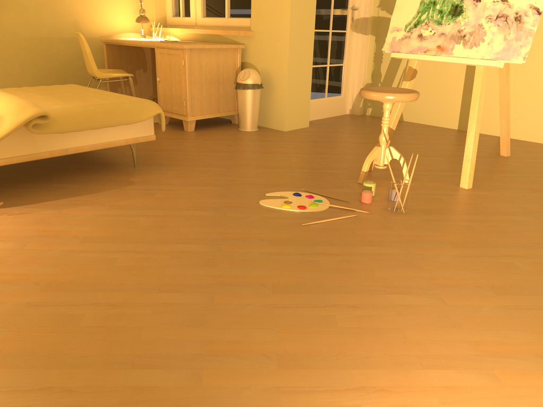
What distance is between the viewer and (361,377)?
126 cm

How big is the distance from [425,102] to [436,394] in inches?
158

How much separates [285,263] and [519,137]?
10.9 feet

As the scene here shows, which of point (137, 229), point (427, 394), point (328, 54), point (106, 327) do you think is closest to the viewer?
point (427, 394)

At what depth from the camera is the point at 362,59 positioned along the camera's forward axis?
16.4 feet

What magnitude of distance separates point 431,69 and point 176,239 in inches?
140

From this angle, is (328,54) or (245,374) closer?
(245,374)

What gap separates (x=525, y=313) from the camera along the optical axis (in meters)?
1.58

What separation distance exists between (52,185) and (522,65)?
12.6ft

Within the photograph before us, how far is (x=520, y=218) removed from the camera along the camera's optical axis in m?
2.40

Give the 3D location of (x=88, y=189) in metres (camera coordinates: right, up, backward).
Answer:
(-1.01, 0.07, -2.60)

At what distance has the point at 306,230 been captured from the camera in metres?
2.17

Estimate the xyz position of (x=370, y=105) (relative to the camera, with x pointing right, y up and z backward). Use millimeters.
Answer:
(1088, 1076, -5173)

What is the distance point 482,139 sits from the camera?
13.7 feet

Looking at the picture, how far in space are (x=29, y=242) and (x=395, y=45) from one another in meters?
2.57

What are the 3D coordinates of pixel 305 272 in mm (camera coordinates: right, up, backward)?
(129, -263, -1798)

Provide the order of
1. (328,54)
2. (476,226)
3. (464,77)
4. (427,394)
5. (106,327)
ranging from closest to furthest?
(427,394) → (106,327) → (476,226) → (464,77) → (328,54)

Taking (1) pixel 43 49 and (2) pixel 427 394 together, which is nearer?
(2) pixel 427 394

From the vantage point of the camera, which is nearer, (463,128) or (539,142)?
(539,142)

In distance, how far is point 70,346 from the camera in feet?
4.41

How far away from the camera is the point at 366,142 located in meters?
3.92

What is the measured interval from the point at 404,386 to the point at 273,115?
11.0ft

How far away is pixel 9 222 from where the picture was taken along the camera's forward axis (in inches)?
84.8
